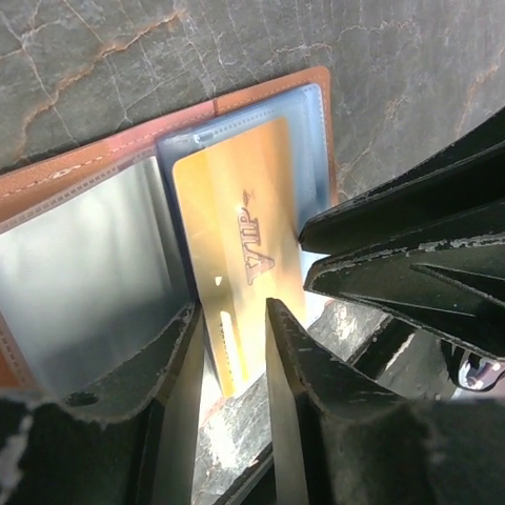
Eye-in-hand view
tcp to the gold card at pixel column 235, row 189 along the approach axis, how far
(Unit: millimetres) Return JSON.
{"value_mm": 28}

